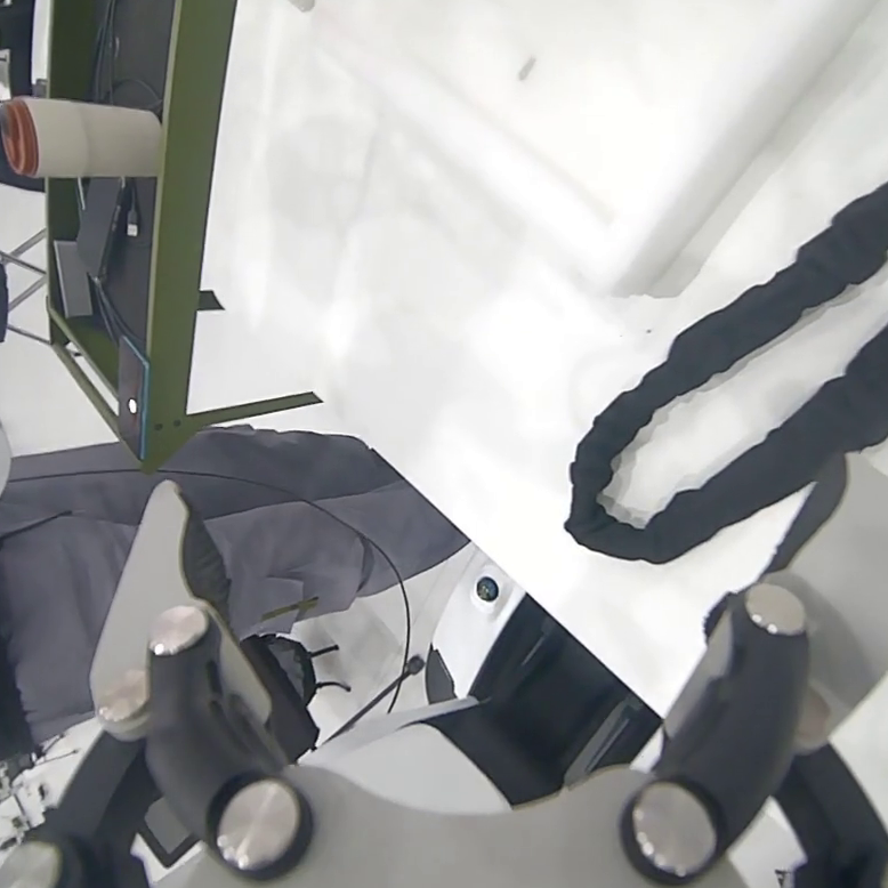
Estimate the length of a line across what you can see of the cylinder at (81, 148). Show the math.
Actual span: about 7.7 cm
Edges: (81, 102), (81, 176)
Span in the image = 176 - 102 = 74 px
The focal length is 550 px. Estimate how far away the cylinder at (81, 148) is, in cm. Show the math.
Distance = focal length * actual span / span in the image = 550 * 7.7 / 74 = 57.2 cm
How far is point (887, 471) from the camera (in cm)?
24.2
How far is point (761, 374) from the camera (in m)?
0.263
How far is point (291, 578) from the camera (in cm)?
92.0
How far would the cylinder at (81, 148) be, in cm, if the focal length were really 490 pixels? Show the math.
Distance = focal length * actual span / span in the image = 490 * 7.7 / 74 = 51.0 cm
